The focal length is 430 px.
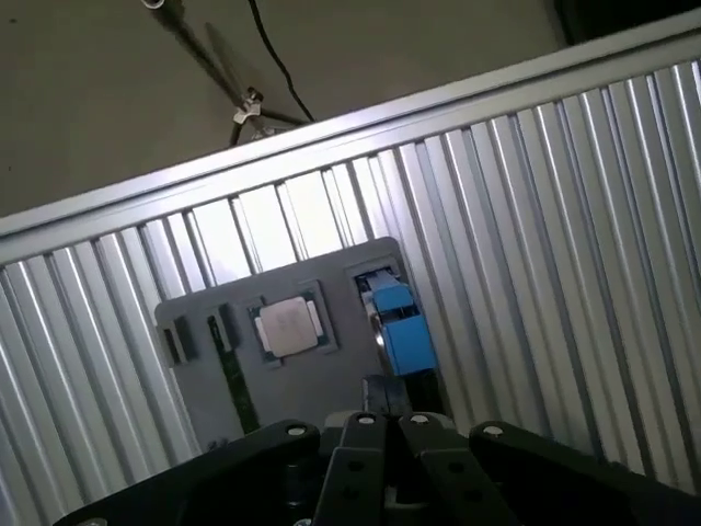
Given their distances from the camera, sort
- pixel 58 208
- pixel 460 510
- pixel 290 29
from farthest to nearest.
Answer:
pixel 290 29 > pixel 58 208 > pixel 460 510

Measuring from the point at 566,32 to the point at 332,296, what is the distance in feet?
3.763

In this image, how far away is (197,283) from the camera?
1.168ft

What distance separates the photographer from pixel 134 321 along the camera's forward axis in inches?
14.09

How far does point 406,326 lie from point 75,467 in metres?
0.341

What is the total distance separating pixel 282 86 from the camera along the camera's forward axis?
1.093 metres

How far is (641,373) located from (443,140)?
26.5 centimetres

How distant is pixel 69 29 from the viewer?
3.635ft

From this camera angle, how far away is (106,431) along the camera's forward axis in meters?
0.365

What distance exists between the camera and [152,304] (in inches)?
14.05

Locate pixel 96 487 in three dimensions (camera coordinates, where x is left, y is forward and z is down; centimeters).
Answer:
(22.0, 36.9, 18.9)

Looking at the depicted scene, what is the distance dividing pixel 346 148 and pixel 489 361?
21.4cm

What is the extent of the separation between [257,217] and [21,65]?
1.196 metres

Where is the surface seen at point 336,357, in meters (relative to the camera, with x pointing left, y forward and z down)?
(0.012, 0.356, 0.074)

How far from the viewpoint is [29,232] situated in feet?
1.151

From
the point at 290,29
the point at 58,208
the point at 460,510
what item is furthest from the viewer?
the point at 290,29

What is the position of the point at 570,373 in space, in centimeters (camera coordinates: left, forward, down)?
(-18.9, 37.1, 9.1)

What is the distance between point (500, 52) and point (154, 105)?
2.985ft

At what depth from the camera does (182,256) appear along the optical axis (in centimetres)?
35.5

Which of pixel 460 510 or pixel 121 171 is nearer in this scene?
pixel 460 510

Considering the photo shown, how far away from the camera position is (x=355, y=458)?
0.299 ft

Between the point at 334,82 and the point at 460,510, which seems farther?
the point at 334,82

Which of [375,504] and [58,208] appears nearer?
[375,504]
